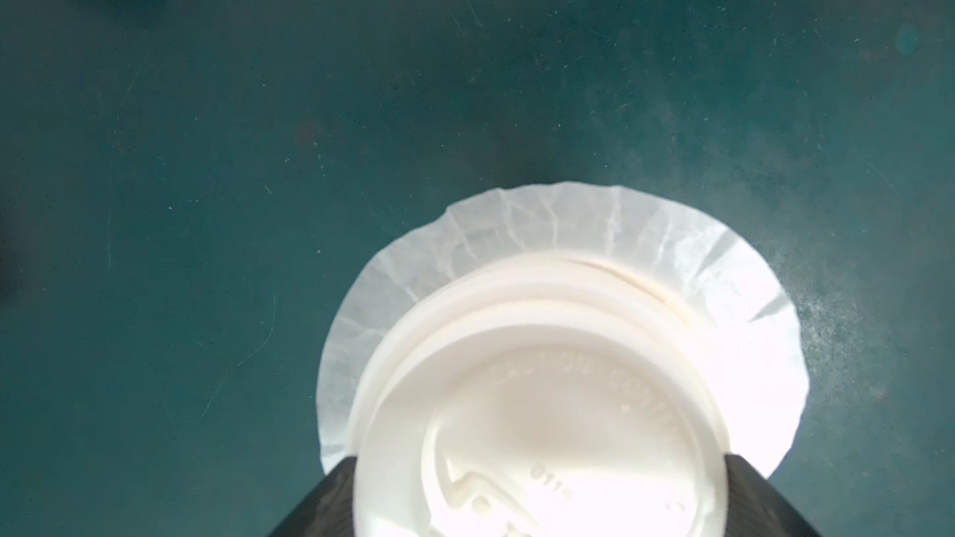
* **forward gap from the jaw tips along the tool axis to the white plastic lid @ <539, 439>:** 0.009 meters
